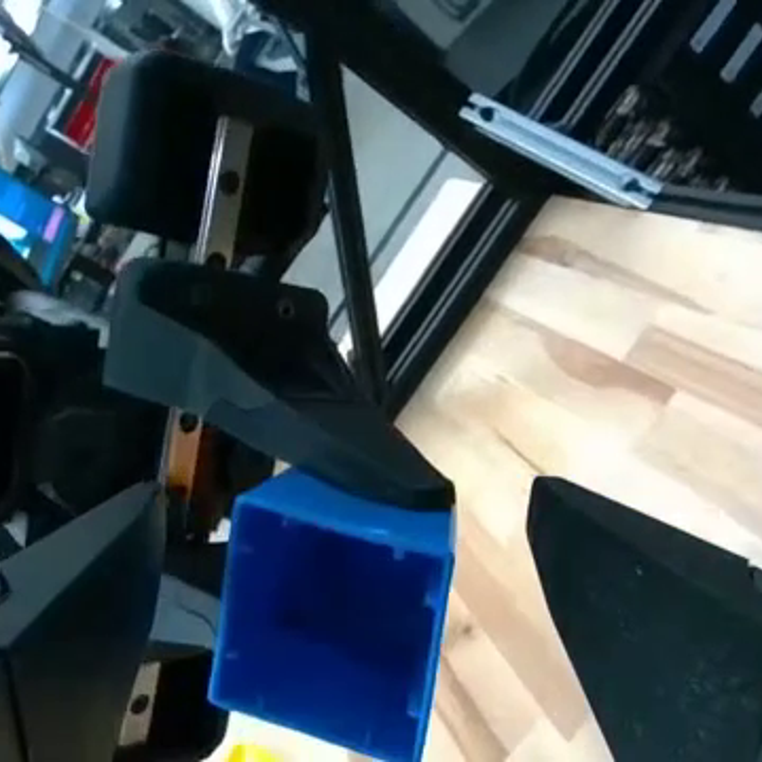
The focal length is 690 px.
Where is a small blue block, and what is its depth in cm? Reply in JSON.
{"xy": [337, 559], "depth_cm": 9.8}
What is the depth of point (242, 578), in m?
0.099
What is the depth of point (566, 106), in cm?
53.4
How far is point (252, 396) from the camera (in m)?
0.137
